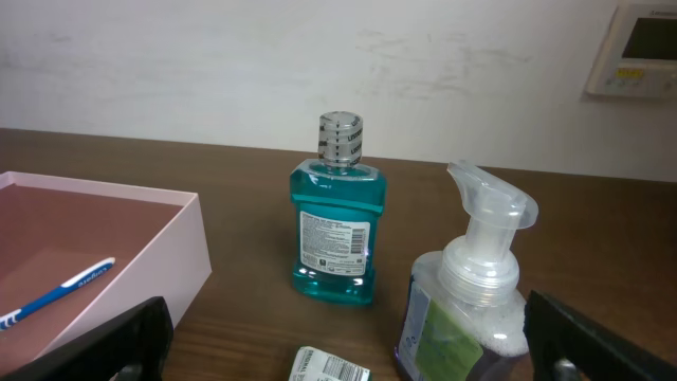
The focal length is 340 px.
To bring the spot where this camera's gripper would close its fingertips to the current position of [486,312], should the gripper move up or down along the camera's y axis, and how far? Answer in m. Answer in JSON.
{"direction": "down", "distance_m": 0.033}

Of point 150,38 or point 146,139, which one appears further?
point 146,139

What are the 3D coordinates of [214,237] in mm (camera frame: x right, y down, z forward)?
(-143, 57, 403)

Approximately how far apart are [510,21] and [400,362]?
1.622ft

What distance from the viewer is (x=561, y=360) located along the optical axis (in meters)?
0.080

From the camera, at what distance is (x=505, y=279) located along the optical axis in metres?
0.182

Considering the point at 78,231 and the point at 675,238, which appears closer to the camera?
the point at 78,231

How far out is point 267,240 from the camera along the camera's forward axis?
403mm

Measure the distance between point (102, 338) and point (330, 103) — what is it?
1.806 feet

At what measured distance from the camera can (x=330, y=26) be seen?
0.530m

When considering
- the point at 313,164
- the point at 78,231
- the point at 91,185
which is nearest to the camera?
the point at 313,164

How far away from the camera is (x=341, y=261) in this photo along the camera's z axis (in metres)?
0.294

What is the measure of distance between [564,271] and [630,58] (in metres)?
0.355

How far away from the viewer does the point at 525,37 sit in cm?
50.9

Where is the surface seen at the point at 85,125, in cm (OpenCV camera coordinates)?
(-48.3, -12.3, 65.6)

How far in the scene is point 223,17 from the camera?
0.538 meters

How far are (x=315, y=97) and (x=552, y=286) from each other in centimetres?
43.4

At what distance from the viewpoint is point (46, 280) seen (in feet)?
1.080

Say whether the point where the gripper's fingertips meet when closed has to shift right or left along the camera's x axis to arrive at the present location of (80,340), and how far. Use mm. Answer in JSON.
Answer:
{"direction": "left", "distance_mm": 51}

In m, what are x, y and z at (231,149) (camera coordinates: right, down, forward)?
(-0.193, -0.073, 0.633)

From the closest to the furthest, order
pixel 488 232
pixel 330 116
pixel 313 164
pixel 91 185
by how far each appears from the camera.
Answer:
pixel 488 232
pixel 330 116
pixel 313 164
pixel 91 185

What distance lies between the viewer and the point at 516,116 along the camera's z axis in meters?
0.568

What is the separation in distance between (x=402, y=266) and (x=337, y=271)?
0.339 ft

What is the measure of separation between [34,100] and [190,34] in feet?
1.154

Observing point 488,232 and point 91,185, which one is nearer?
point 488,232

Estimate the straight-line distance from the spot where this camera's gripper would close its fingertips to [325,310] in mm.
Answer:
235

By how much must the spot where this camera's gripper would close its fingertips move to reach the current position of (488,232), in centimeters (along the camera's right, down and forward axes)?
(7.9, -1.3, 8.2)
